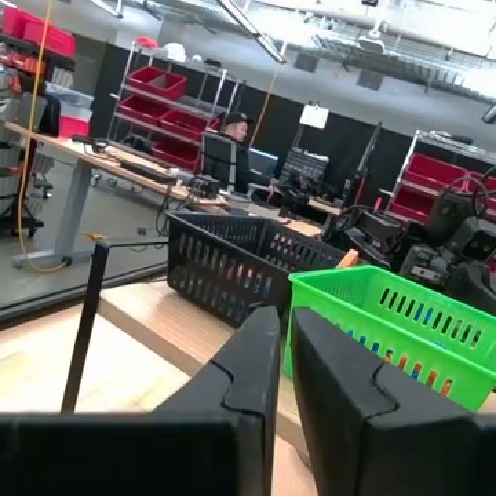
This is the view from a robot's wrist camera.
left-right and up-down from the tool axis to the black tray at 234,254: left by 1.8 centimetres; down by 4.6 centimetres
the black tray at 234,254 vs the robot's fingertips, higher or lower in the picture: higher
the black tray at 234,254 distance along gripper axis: 17.9 centimetres
